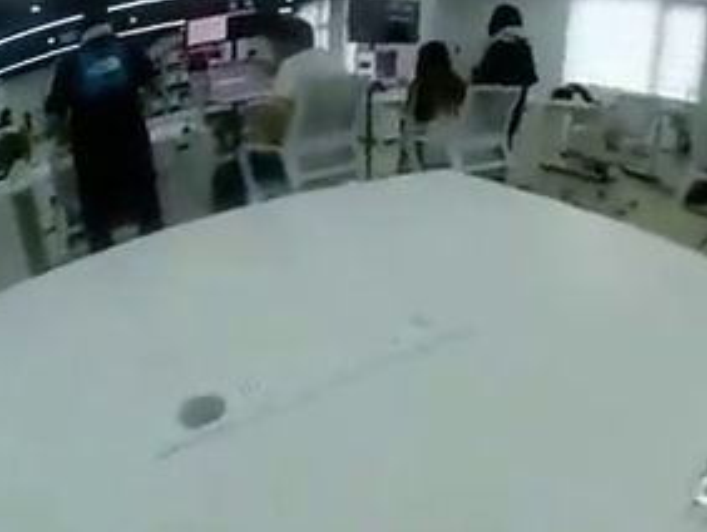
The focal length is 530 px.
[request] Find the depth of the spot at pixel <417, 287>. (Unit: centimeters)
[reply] ~58.7 centimeters
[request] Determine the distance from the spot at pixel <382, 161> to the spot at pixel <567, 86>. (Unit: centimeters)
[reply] ~198.7 centimeters
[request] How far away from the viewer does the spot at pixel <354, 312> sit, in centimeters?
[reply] ~54.0 centimeters
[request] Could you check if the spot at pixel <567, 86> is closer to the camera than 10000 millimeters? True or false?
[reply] true
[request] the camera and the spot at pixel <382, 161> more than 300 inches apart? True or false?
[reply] false
